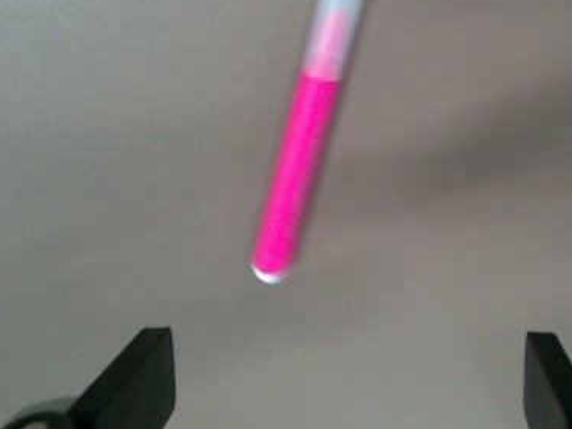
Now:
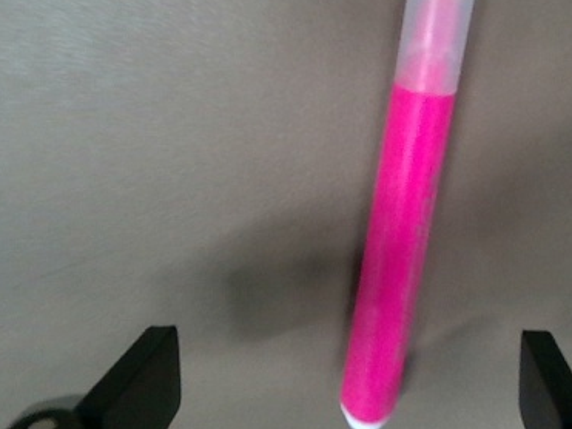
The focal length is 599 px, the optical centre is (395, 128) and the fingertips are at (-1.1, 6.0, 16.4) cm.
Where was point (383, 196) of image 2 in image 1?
[289, 137]
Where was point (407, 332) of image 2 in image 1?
[298, 218]
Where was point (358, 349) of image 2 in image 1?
[267, 218]
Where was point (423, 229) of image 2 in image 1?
[313, 159]
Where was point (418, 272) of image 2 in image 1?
[307, 185]
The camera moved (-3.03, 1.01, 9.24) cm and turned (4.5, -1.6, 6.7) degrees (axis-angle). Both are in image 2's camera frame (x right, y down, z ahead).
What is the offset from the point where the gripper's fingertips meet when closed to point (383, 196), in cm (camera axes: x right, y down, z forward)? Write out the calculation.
In image 1: (289, 137)
Lens distortion: small
With the camera's turn undone = (289, 137) rotated by (-4.5, 1.6, -6.7) degrees = (310, 195)
Shift in x = 310 - 383 = -73 px
Pixels from centre = 310 - 395 = -85 px
Depth = (focal length · move right - pixels from centre · move ahead) / shift = (599 · (-3.03) - (-85) · 9.24) / (-73) = (-1814.97 - (-785.4)) / (-73) = -1029.57 / (-73) = 14.1 cm
Right of the camera = (x - centre x) · depth / focal length = (383 - 395) · 14.1 / 599 = -0.3 cm
Down from the camera = (y - centre y) · depth / focal length = (196 - 128) · 14.1 / 599 = 1.6 cm
From the fingertips = (right, down, depth) - fingertips = (-0.3, 1.6, 14.1) - (-1.1, 6.0, 16.4) = (0.8, -4.4, -2.3) cm
Would the fingertips close on that exact spot? no
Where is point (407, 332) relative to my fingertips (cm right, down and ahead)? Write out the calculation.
In image 1: (298, 218)
Lens distortion: small
With the camera's turn undone = (298, 218) rotated by (-4.5, 1.6, -6.7) degrees = (328, 276)
Shift in x = 328 - 407 = -79 px
Pixels from centre = 328 - 395 = -67 px
Depth = (focal length · move right - pixels from centre · move ahead) / shift = (599 · (-3.03) - (-67) · 9.24) / (-79) = (-1814.97 - (-619.08)) / (-79) = -1195.89 / (-79) = 15.1 cm
Right of the camera = (x - centre x) · depth / focal length = (407 - 395) · 15.1 / 599 = 0.3 cm
Down from the camera = (y - centre y) · depth / focal length = (332 - 128) · 15.1 / 599 = 5.1 cm
From the fingertips = (right, down, depth) - fingertips = (0.3, 5.1, 15.1) - (-1.1, 6.0, 16.4) = (1.4, -0.9, -1.3) cm
Would the fingertips close on that exact spot? yes
